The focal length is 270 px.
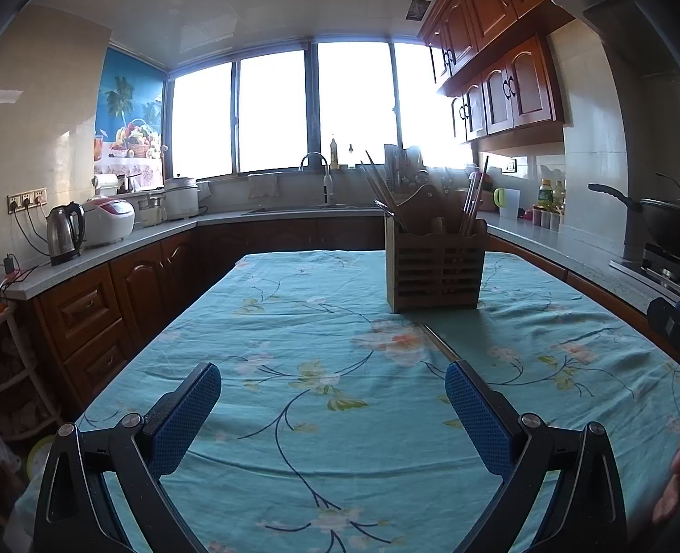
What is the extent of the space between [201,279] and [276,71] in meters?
1.783

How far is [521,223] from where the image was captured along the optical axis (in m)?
1.093

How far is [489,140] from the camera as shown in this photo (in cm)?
141.5

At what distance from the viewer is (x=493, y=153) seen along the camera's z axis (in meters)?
1.679

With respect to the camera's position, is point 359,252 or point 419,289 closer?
point 419,289

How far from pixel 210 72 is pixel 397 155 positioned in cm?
182.9

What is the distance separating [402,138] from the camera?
1933mm

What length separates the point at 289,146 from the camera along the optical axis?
1983mm

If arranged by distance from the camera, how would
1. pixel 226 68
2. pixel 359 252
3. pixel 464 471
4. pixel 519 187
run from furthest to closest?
1. pixel 226 68
2. pixel 519 187
3. pixel 359 252
4. pixel 464 471

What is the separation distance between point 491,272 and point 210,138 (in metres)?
2.305

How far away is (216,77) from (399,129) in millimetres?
1653

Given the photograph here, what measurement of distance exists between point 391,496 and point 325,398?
0.367ft

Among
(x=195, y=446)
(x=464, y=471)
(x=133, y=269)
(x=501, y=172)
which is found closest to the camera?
(x=464, y=471)

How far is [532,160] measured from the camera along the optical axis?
1.227 metres

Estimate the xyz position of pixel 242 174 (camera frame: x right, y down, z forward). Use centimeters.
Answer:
(-76.2, -80.6, 196.6)

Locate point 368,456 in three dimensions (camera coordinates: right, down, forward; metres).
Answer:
(0.021, 0.129, 0.166)

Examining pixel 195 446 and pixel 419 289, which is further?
pixel 419 289

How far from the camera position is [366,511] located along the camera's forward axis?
0.123 metres

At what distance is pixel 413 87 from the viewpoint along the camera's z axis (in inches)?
71.09

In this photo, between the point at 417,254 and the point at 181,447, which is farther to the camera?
the point at 417,254

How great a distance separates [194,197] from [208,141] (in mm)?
638

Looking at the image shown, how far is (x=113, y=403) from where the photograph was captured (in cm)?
18.4

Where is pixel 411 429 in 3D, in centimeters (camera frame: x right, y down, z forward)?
(5.8, 12.1, 19.0)
